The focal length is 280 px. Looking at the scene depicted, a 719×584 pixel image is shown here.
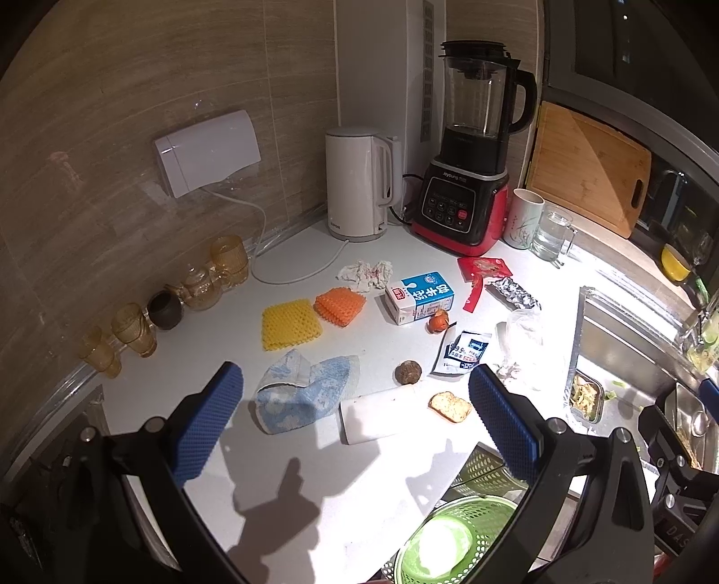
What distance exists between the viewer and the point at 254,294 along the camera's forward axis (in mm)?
525

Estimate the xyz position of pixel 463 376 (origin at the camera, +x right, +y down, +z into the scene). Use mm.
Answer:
(164, 126, 379)

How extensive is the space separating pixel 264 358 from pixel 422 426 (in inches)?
10.14

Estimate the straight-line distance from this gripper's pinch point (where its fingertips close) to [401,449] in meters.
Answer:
0.248

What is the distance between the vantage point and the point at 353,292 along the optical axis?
494 mm

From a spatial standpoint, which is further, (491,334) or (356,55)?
(356,55)

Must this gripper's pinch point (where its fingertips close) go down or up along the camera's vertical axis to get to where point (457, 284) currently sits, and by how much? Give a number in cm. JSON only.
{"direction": "up", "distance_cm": 5.0}

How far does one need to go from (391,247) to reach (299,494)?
521 millimetres

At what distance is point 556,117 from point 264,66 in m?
0.757

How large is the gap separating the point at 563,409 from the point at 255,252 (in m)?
0.691

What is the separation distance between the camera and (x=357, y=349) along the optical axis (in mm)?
425

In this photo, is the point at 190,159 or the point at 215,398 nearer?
the point at 215,398

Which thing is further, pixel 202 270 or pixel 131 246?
pixel 202 270

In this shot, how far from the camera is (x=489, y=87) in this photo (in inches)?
15.28

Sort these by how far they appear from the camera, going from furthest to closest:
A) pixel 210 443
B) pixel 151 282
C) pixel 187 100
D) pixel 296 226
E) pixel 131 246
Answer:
pixel 296 226 > pixel 151 282 > pixel 131 246 > pixel 187 100 > pixel 210 443

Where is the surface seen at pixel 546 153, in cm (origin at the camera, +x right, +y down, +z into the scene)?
(55.3, -39.9, 57.8)

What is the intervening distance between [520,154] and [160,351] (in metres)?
0.919

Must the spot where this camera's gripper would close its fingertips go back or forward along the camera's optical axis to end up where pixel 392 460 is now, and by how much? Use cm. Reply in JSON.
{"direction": "forward", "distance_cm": 16.6}

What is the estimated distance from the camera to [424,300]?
440 millimetres

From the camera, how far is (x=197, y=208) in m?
0.459

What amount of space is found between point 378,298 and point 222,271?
316mm

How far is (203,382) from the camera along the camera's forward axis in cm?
37.9

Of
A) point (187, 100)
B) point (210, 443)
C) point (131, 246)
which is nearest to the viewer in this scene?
point (210, 443)

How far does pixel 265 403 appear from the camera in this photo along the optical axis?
1.053ft

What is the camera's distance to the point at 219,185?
0.472m

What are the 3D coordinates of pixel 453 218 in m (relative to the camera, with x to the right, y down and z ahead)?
(0.213, -0.160, 0.554)

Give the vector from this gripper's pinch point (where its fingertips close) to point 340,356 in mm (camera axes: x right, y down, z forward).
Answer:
(-20, 62, 278)
